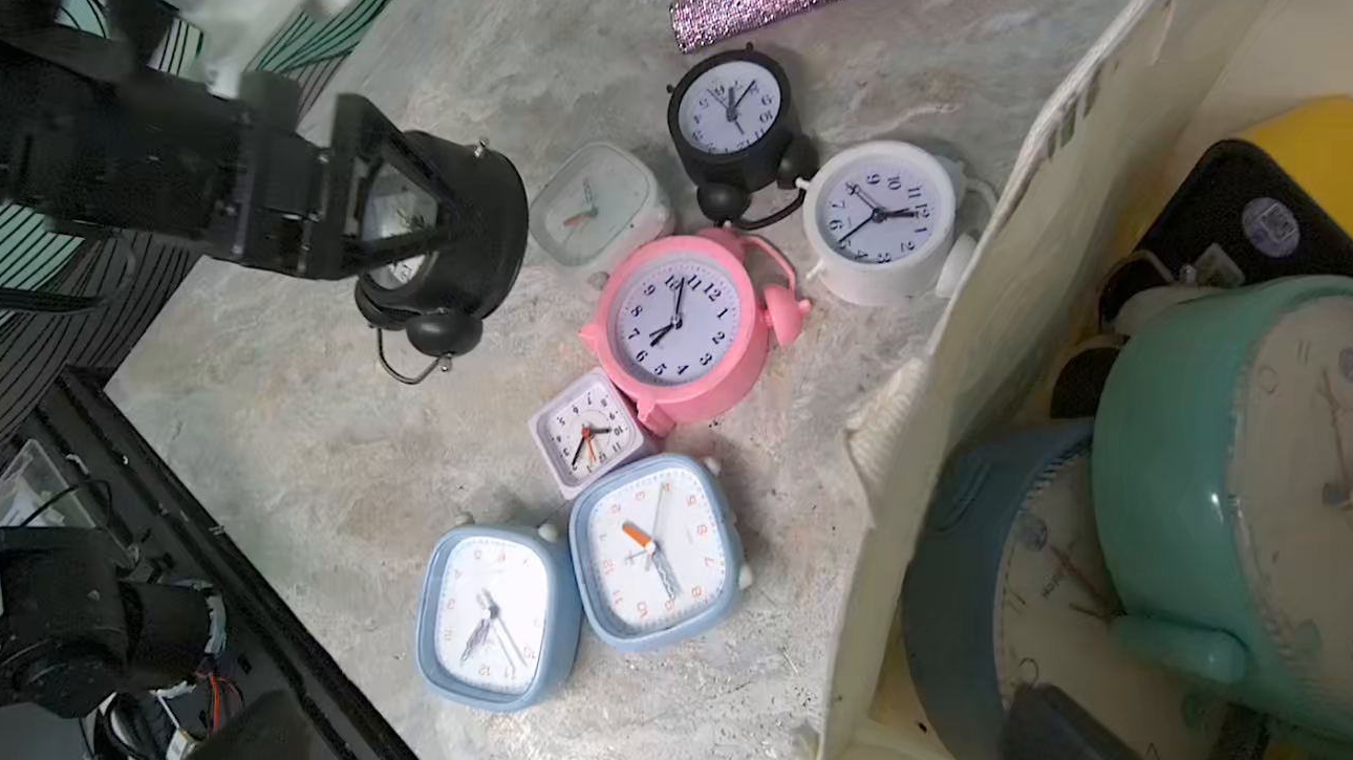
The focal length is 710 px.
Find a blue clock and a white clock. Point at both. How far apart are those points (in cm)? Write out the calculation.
Blue clock: pixel (501, 613), depth ≈ 41.2 cm
White clock: pixel (893, 251), depth ≈ 41.5 cm
Difference in the image plane ≈ 30.2 cm
Depth difference = 41.5 − 41.2 = 0.3 cm
Total distance = √(difference in the image plane² + depth difference²) = √(30.2² + 0.3²) = 30.2 cm
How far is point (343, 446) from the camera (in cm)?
53.2
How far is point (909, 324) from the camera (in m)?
0.428
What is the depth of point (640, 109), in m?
0.553
